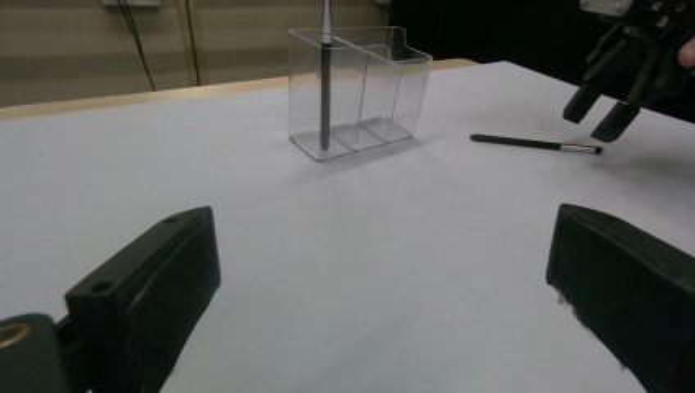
Query: Is a finger opening of 65 mm too small for the organizer at (379,69)?
Result: Yes.
Query: If the grey pen at (327,27) marks the destination, how far should the organizer at (379,69) travel left/right, up/down and forward/back as the camera sees it?
Result: 42 mm left; 15 mm up; 47 mm back.
